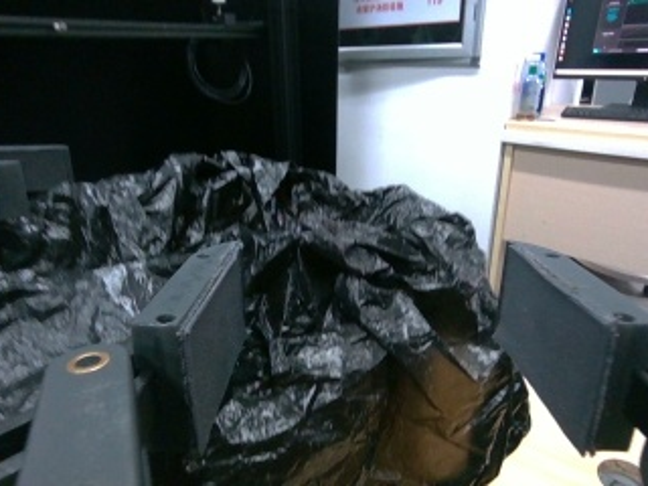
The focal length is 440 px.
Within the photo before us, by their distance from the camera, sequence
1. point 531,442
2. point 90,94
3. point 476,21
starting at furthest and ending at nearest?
point 476,21 → point 90,94 → point 531,442

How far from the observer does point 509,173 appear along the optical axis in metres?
1.464

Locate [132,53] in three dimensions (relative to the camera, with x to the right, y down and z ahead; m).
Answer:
(-0.562, -0.557, 1.300)

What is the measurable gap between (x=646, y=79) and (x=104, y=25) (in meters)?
1.686

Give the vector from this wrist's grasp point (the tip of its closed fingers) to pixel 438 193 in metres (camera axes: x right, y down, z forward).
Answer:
(0.420, -0.194, 1.535)

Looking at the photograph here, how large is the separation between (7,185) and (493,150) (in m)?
1.477

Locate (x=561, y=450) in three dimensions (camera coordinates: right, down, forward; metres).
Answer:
(0.234, 0.204, 0.424)

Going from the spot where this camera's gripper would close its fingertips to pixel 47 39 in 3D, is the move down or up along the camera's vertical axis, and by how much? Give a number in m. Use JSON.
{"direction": "up", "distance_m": 0.521}

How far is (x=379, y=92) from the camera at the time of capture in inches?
65.83

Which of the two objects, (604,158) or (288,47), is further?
(288,47)

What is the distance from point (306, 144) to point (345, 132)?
28.3 cm

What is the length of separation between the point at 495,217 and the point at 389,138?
0.504 m

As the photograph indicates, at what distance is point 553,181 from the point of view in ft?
4.516

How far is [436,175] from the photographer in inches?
64.17

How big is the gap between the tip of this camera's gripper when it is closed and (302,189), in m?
0.118

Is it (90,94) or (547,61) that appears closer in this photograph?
(90,94)

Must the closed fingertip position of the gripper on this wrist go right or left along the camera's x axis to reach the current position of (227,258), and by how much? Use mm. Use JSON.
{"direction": "left", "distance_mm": 32}

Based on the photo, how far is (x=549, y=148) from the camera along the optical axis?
4.418 feet

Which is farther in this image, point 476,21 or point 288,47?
point 288,47

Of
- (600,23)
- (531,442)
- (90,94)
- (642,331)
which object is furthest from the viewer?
(600,23)

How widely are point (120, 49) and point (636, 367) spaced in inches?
58.08

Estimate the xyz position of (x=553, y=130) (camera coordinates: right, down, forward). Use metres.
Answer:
(0.703, -0.344, 1.320)

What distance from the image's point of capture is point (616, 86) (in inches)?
67.35

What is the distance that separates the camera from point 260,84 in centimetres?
160.1

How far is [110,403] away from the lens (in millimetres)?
57

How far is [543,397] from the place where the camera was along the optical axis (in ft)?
0.277

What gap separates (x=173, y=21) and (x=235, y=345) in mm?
1528
